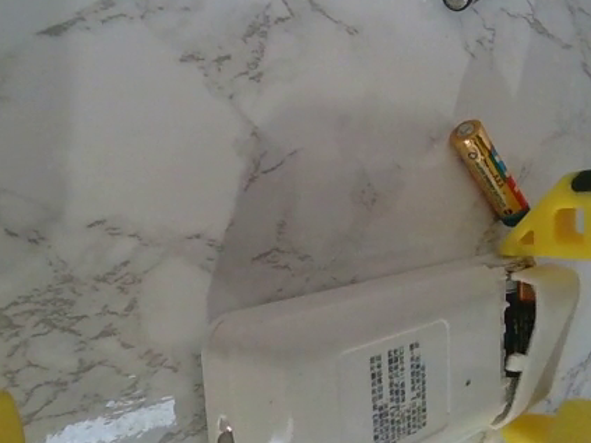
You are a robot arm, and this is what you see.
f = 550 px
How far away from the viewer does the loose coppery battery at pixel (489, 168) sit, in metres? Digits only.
0.174

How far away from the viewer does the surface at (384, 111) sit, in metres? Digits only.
0.157

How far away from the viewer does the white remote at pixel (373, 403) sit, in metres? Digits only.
0.135

